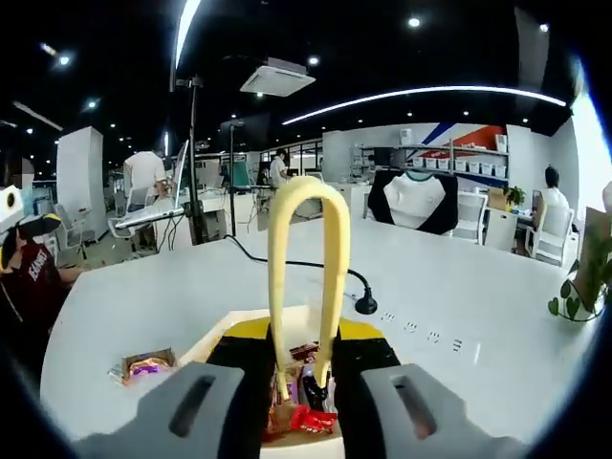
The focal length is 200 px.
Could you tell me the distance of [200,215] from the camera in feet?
2.585

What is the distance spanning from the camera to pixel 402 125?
4310 millimetres

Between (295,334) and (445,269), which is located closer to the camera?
(295,334)

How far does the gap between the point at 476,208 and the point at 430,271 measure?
173.2 cm

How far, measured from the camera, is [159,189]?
2.336 m

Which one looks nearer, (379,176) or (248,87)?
(379,176)

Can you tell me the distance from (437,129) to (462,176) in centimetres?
139.4

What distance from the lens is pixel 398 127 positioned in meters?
4.371

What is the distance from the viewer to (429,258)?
0.475m

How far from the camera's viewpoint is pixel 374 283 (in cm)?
38.2

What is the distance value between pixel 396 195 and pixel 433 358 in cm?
84.8

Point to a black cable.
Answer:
(305, 263)

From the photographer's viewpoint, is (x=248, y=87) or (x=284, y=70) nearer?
(x=284, y=70)

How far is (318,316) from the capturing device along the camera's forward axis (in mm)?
258

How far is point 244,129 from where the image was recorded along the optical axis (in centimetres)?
172.1

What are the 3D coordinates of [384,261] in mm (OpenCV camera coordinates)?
(206, 84, 479)

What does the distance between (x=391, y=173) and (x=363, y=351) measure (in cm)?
102.7

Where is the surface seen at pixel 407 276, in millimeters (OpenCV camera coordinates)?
(230, 107, 395)
